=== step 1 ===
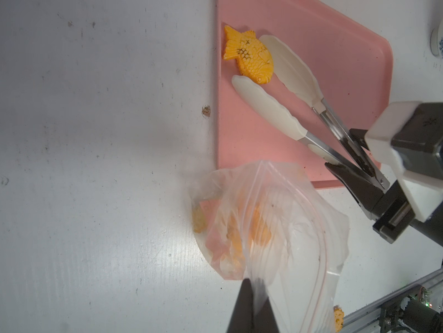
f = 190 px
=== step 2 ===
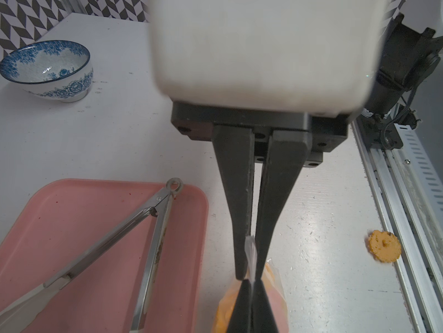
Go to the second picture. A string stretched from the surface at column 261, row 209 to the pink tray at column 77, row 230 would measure 26 cm.
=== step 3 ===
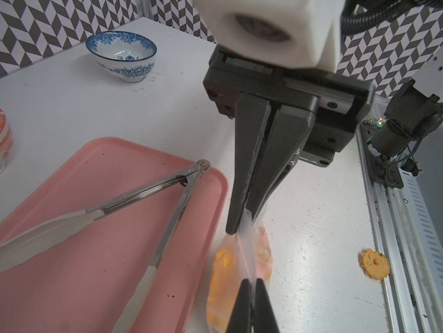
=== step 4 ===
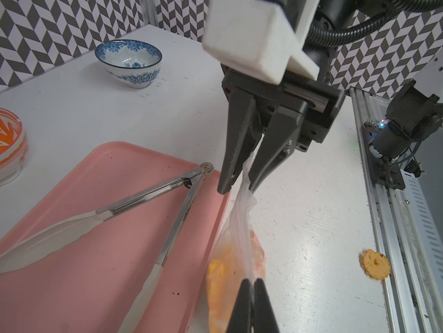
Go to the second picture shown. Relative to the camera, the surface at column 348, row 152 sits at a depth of 31 cm.
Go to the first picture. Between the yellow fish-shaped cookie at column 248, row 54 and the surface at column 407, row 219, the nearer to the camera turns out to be the surface at column 407, row 219.
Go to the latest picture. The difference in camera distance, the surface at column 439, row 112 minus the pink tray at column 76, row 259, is 5 cm.
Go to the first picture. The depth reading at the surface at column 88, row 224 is 18 cm.
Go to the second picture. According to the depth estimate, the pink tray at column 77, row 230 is 25 cm from the camera.
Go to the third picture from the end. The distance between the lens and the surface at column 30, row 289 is 22 cm.
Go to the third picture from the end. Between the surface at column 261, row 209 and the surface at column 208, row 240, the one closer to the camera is the surface at column 261, row 209.
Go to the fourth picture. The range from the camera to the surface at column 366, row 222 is 29 cm.
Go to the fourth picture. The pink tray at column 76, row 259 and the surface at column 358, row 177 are 47 cm apart.
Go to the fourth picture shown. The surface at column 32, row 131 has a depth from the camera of 33 cm.
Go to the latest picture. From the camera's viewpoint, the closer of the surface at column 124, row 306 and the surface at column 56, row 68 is the surface at column 124, row 306.
